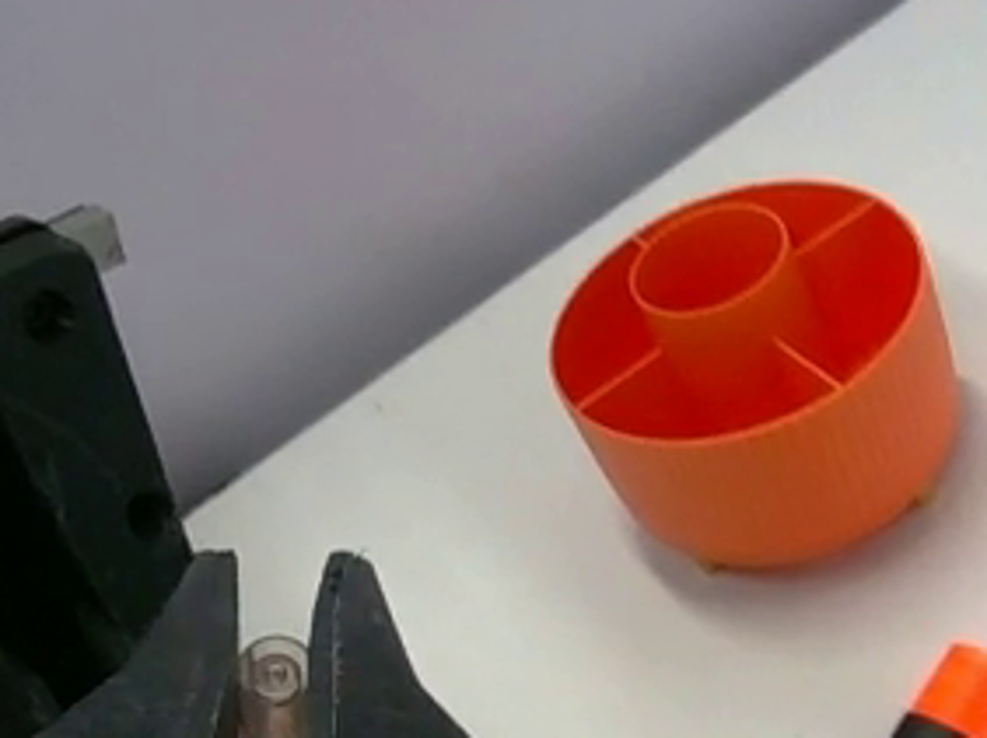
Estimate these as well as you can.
Let's figure out how wide the round orange tub at (754, 362) is.
(1) 72mm
(2) 20mm
(3) 38mm
(4) 136mm
Answer:
4
How far off is the orange-capped highlighter at (964, 704) from the round orange tub at (754, 362)?
(1) 568mm
(2) 142mm
(3) 71mm
(4) 284mm
Answer:
2
